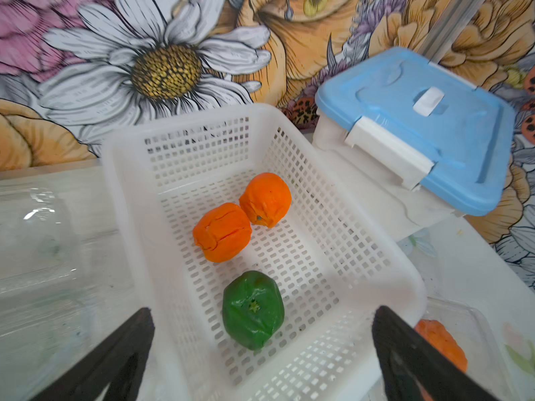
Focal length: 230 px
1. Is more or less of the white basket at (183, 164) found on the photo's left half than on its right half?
more
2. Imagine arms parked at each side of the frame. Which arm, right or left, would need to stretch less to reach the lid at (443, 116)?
right
